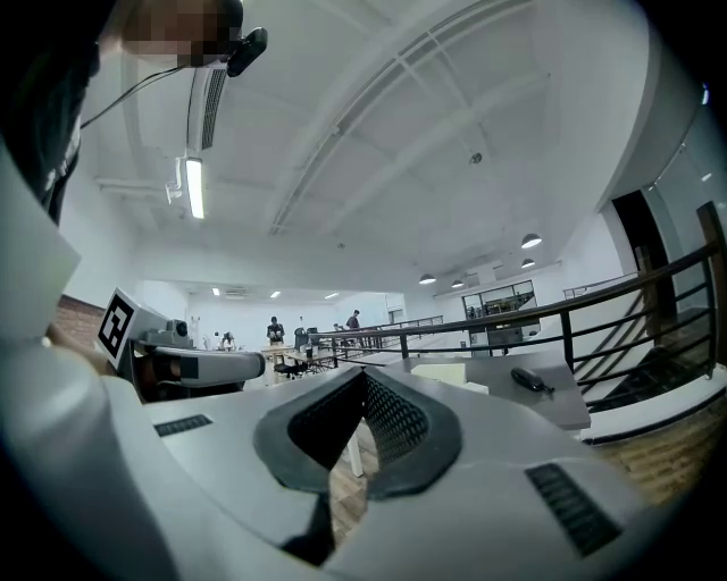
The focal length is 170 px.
* **camera proximity the container located at (439, 372) vs the surface at (314, 306):** container located at (439, 372)
* **camera proximity the surface at (450, 228) vs the surface at (449, 175):** surface at (449, 175)
* **camera proximity the surface at (432, 204) vs the surface at (331, 151):** surface at (331, 151)
* **camera proximity the surface at (475, 193) vs the surface at (311, 235):** surface at (475, 193)
